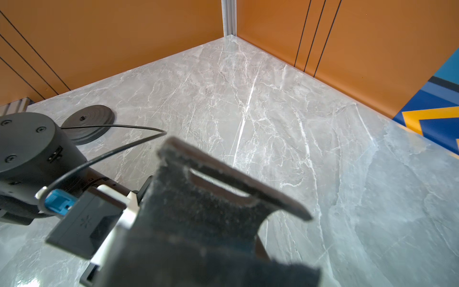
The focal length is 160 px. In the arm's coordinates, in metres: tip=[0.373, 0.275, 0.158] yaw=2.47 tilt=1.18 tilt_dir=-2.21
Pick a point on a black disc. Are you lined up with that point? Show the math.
Black disc: at (94, 115)
Where the gripper would land if lowered straight down: (232, 263)
Offset right in the picture ≈ -0.319 m
Offset up in the picture ≈ 0.261 m
Picture right, in the arm's axes = (cos(yaw), sin(yaw)) = (cos(2.47), sin(2.47)) = (-0.783, 0.622)
Picture up, in the arm's axes = (-sin(yaw), cos(yaw)) = (-0.622, -0.783)
Move = offset right × picture right + offset up × picture up = -0.319 × (-0.783, 0.622) + 0.261 × (-0.622, -0.783) = (0.087, -0.403) m
Target = tip + move = (0.373, 0.275) + (0.087, -0.403) = (0.460, -0.128) m
Distance to move = √(0.087² + (-0.403)²) = 0.412 m
Lined up (within 0.02 m)? 0.412 ≥ 0.02, so no
